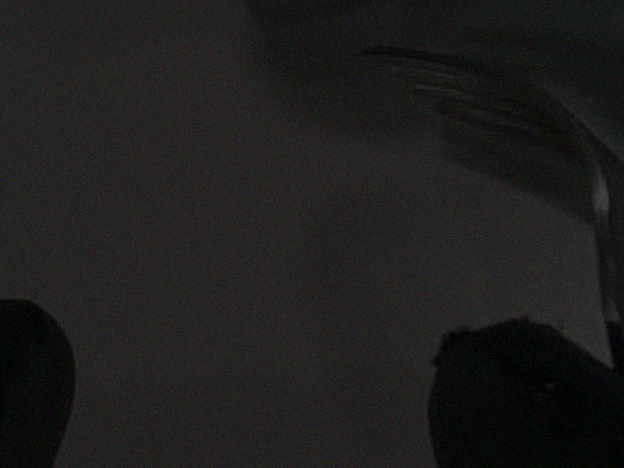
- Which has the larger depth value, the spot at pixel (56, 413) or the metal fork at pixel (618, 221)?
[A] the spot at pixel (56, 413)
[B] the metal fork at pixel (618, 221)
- B
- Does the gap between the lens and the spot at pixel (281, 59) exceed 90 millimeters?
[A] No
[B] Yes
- B
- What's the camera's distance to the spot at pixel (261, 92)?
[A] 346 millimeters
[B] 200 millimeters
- B
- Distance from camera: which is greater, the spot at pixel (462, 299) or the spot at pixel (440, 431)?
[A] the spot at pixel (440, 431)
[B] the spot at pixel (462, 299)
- B
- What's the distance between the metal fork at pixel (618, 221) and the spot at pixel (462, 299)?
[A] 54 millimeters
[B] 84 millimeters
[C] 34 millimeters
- C
